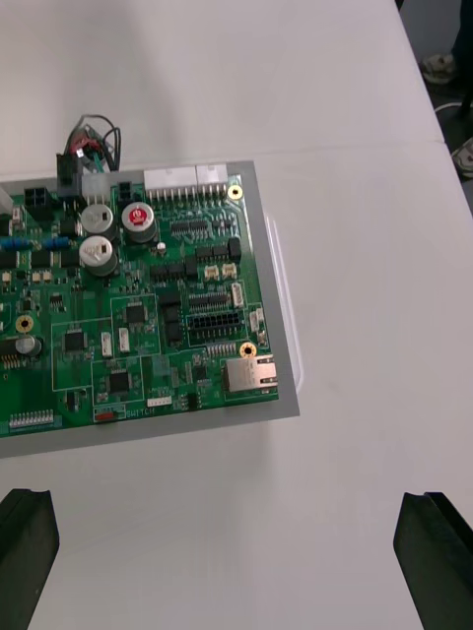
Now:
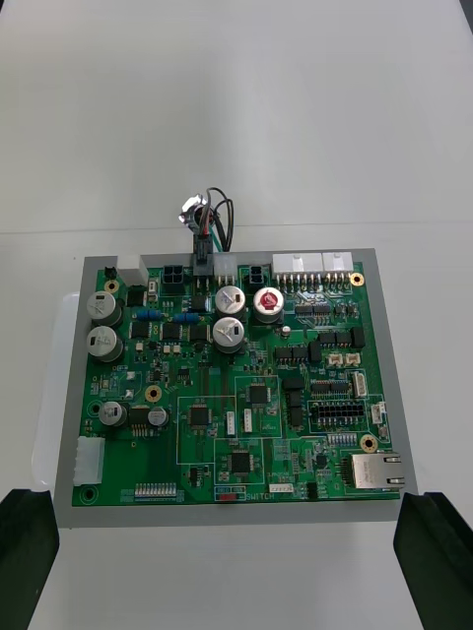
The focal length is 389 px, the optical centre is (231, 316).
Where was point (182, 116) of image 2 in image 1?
[73, 46]
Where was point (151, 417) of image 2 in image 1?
[18, 346]
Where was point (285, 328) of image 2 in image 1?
[160, 245]
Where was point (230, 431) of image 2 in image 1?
[105, 352]
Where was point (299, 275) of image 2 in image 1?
[172, 190]
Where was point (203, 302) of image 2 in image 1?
[73, 226]
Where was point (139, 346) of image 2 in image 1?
[6, 277]
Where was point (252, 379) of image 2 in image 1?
[129, 299]
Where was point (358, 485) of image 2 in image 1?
[232, 388]
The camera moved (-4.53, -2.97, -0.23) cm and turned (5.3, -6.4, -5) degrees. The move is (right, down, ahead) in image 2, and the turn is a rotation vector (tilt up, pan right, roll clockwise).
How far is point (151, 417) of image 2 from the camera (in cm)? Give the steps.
In image 1: (18, 346)
Lens distortion: small
Without the rotation = (18, 346) rotated by (-5.3, 6.4, 5) degrees = (67, 364)
Disparity in x = 67 - 151 = -84 px
Pixels from centre = 67 - 231 = -164 px
Depth = (focal length * move right - pixels from centre * move ahead) / disparity = (389 * (-4.53) - (-164) * (-0.23)) / (-84) = (-1762.17 - 37.72) / (-84) = -1799.89 / (-84) = 21.4 cm
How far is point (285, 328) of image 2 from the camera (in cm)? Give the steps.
In image 1: (160, 245)
Lens distortion: small
Without the rotation = (160, 245) rotated by (-5.3, 6.4, 5) degrees = (209, 278)
Disparity in x = 209 - 285 = -76 px
Pixels from centre = 209 - 231 = -22 px
Depth = (focal length * move right - pixels from centre * move ahead) / disparity = (389 * (-4.53) - (-22) * (-0.23)) / (-76) = (-1762.17 - 5.06) / (-76) = -1767.23 / (-76) = 23.3 cm
